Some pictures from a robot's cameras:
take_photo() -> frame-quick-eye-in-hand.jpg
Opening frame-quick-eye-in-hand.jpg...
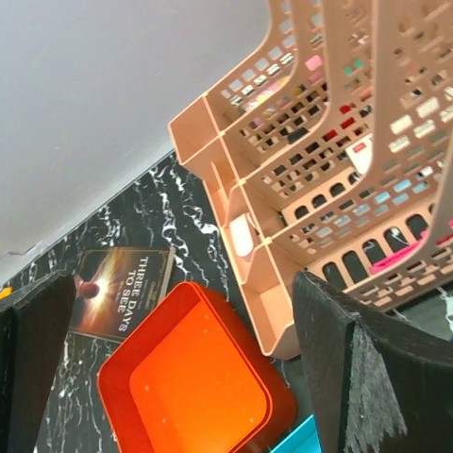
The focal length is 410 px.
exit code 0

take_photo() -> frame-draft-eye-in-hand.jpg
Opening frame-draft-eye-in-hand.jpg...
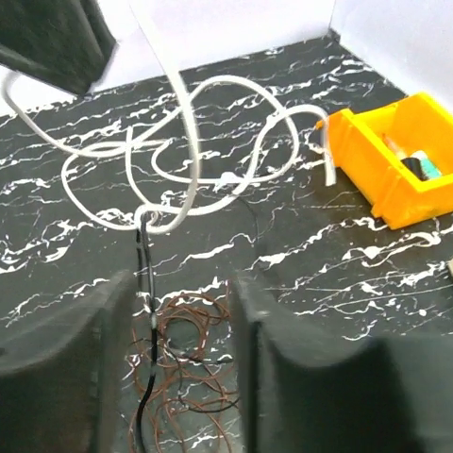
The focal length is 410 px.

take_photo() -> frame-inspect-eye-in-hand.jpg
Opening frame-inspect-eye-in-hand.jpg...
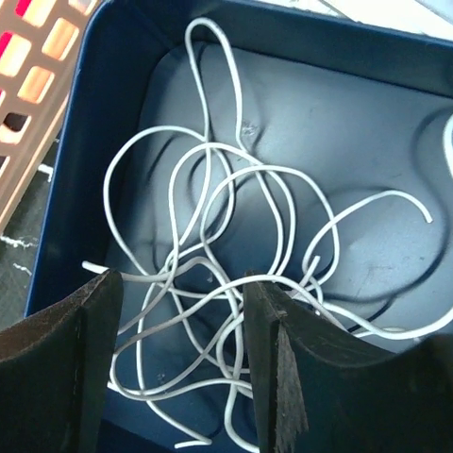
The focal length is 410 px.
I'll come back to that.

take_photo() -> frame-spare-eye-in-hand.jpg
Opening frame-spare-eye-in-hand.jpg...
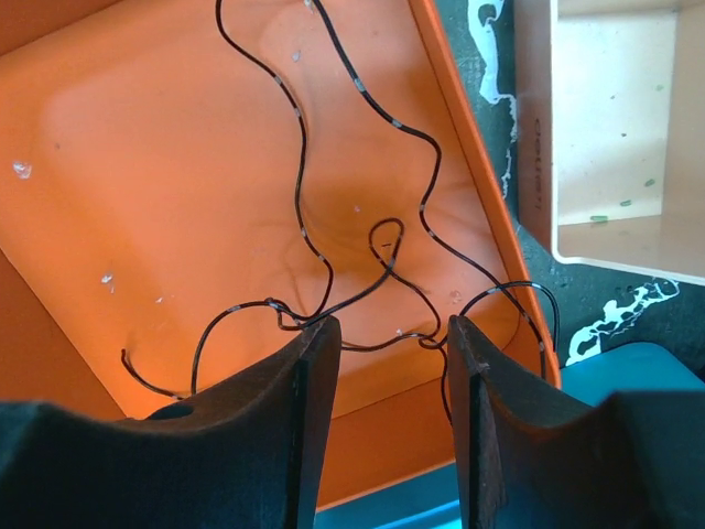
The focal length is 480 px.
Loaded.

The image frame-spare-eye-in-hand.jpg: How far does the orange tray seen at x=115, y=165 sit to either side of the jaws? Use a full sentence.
To be in line with the orange tray seen at x=115, y=165, the fingertips should slide 0.105 m to the left.
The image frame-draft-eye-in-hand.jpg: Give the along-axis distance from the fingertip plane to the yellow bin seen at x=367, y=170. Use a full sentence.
Along the gripper's pointing direction, the yellow bin seen at x=367, y=170 lies ahead of the fingertips by 0.269 m.
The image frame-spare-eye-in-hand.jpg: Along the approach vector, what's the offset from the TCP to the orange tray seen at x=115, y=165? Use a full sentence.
The along-axis distance from the fingertips to the orange tray seen at x=115, y=165 works out to 0.064 m.
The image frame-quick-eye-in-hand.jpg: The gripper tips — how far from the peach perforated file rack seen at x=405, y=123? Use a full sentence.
The gap between the jaw tips and the peach perforated file rack seen at x=405, y=123 is about 0.259 m.
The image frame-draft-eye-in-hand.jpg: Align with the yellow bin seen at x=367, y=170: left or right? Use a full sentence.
Relative to the end effector, the yellow bin seen at x=367, y=170 falls on the right.
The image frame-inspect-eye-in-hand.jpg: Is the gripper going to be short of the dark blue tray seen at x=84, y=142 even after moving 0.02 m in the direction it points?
yes
